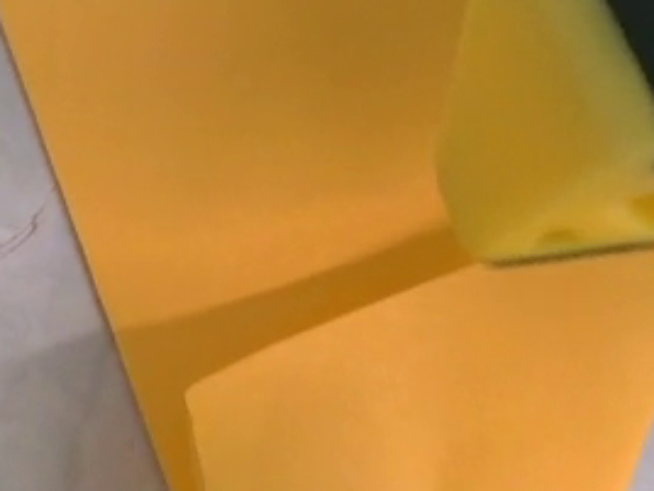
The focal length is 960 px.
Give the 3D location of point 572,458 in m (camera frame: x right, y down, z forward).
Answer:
(0.037, 0.032, 0.144)

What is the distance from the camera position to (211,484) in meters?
0.128

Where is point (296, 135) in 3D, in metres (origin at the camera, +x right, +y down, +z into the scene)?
(-0.005, -0.018, 0.161)

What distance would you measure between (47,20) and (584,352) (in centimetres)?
9.4

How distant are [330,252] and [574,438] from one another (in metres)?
0.048

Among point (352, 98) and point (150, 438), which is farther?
point (352, 98)

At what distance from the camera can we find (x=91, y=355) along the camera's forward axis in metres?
0.131

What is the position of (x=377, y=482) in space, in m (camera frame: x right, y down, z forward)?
(0.007, 0.033, 0.132)

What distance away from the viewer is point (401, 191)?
168 mm

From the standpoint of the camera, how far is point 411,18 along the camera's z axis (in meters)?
0.183

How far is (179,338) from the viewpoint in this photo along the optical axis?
13.8cm

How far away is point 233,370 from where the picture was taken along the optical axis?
135 mm

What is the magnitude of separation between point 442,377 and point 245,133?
51 mm

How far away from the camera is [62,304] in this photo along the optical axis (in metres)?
0.131

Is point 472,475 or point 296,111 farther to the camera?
point 296,111

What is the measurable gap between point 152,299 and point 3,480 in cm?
3.3

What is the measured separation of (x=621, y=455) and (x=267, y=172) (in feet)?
0.235

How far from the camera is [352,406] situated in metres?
0.134

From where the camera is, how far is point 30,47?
0.467 feet

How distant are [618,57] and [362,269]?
0.270 feet

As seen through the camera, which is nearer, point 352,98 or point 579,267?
point 579,267

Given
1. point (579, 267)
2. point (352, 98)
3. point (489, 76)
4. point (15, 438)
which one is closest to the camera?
point (489, 76)

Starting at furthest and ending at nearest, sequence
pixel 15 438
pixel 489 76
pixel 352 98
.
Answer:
pixel 352 98
pixel 15 438
pixel 489 76
